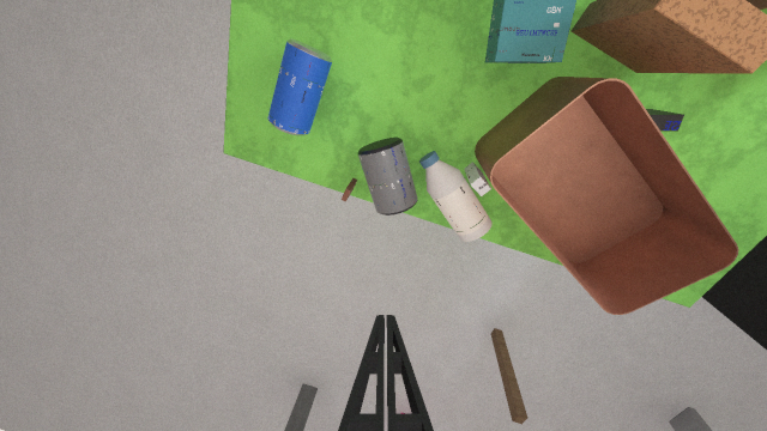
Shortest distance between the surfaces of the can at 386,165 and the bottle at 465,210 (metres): 0.017
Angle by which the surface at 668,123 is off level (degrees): 1
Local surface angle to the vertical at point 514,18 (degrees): 90
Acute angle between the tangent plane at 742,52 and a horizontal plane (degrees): 0
